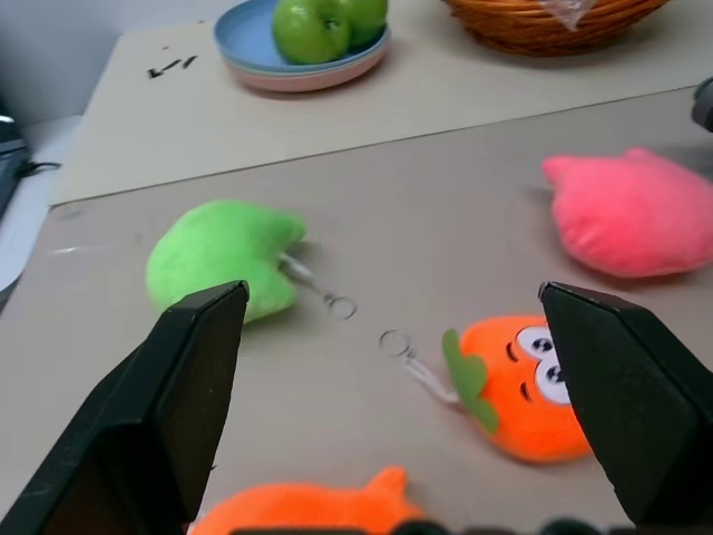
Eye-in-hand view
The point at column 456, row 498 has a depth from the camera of 0.18 m.
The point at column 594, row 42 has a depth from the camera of 0.44 m.
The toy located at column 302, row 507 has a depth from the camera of 0.15 m.
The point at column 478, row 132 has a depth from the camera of 0.37 m.
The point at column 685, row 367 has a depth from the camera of 0.06 m.
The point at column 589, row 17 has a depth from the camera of 0.38 m.
